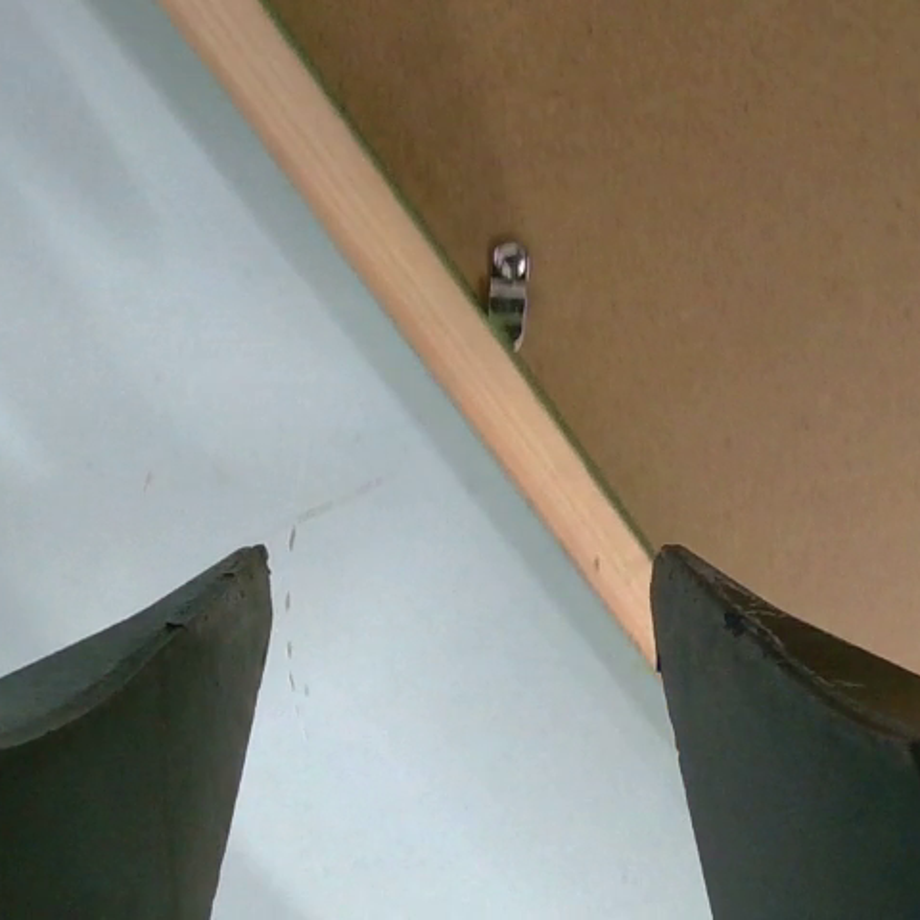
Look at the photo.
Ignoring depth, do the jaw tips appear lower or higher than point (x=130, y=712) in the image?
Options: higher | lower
higher
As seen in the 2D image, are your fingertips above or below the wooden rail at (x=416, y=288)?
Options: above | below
below
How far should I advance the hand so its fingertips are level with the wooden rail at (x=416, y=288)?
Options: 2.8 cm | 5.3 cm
5.3 cm
